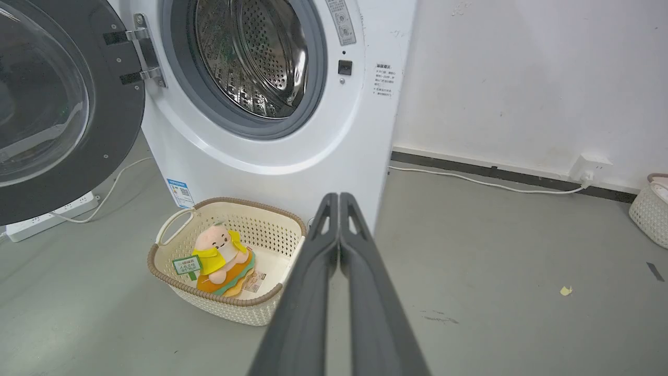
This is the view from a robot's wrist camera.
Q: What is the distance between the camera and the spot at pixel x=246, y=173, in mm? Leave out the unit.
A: 606
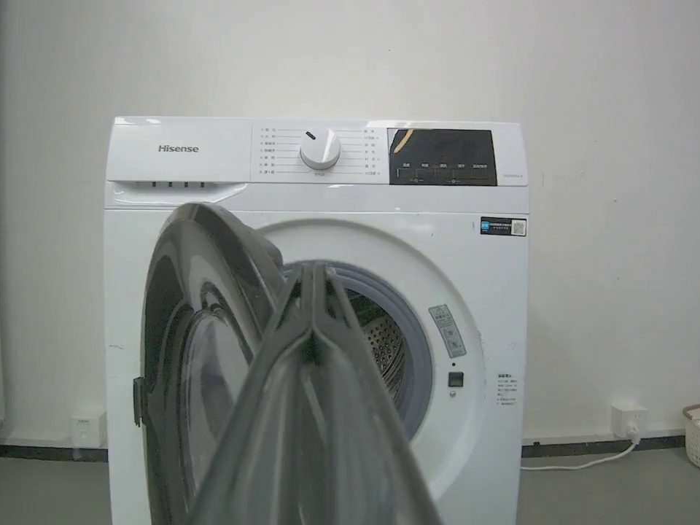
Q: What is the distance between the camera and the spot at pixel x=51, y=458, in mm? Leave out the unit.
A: 1004
